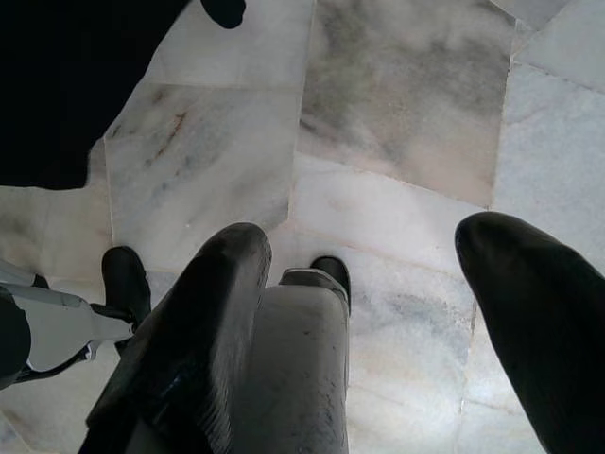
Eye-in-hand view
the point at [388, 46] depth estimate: 59 cm
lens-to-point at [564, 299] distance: 6 cm
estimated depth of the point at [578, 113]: 57 cm
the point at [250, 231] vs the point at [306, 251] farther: the point at [306, 251]
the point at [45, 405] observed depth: 65 cm
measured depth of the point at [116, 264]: 61 cm
